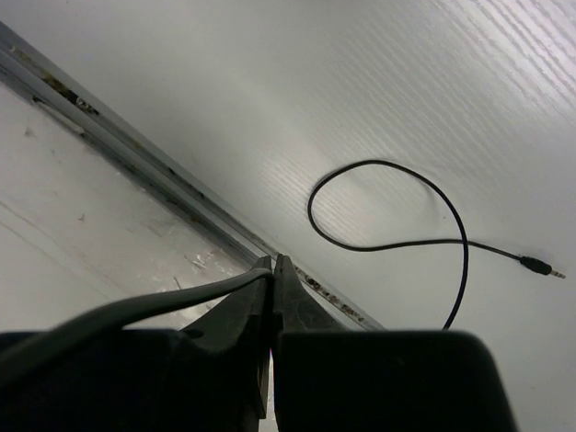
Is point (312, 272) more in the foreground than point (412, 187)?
No

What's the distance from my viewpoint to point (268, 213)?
About 0.260 meters.

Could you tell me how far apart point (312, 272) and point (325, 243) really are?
Straight line: 0.027 meters.

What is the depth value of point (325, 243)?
Close to 0.263 meters.

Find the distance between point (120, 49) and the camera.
0.227 meters, roughly.

